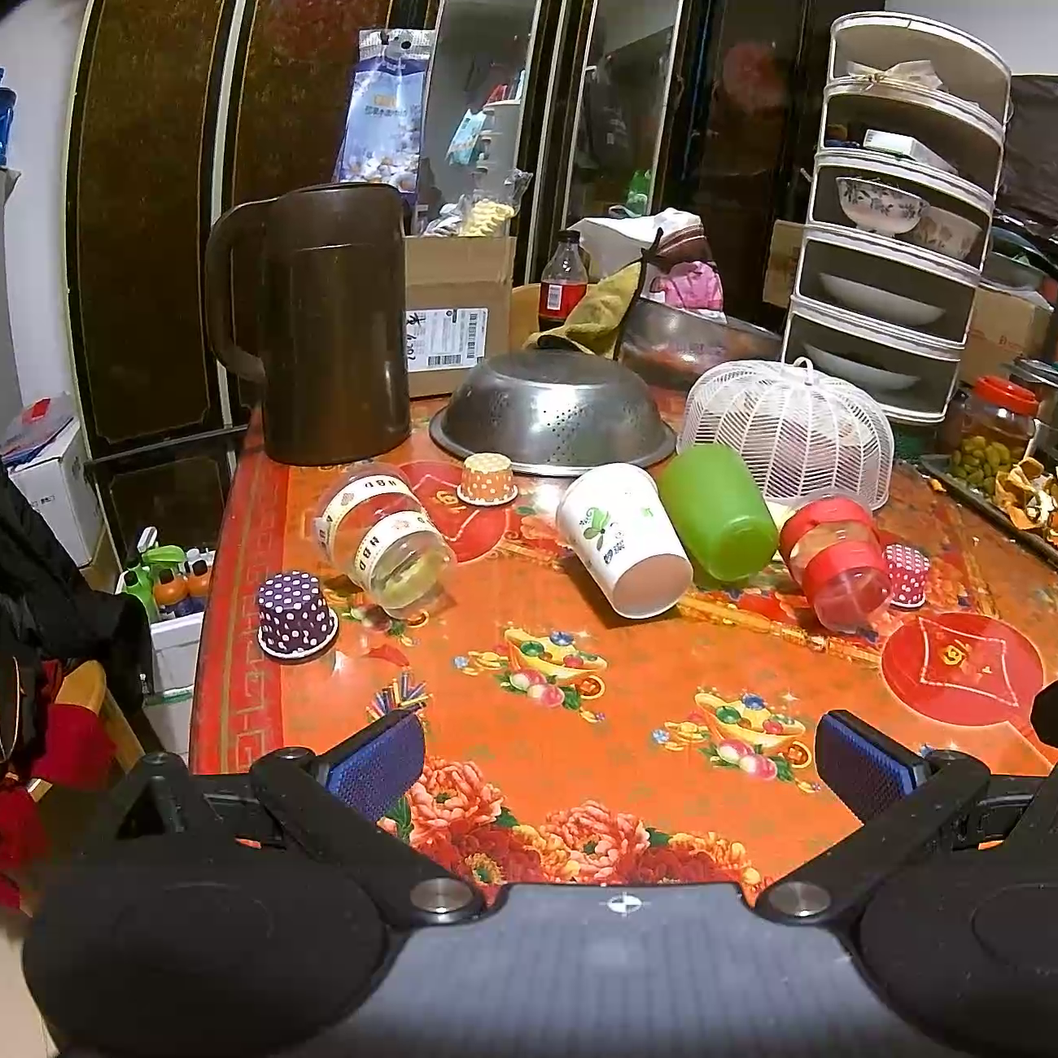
### To blur out the green cup located at x=710, y=497 for privacy, which half of the image should I blur, right or left?
Right

### If the left and right halves of the photo were swapped, would the green cup located at x=710, y=497 end up in the left half?
Yes

